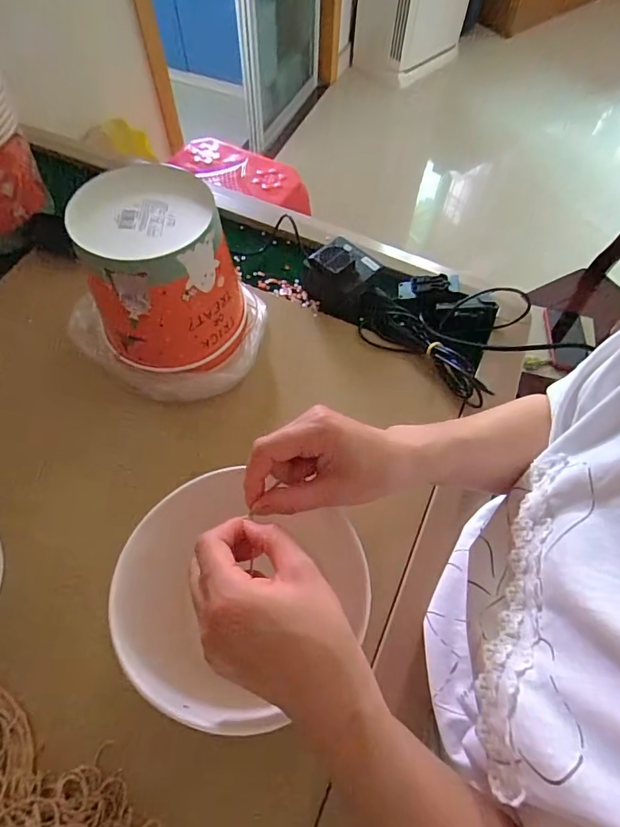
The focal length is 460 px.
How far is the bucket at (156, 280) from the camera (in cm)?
46.4
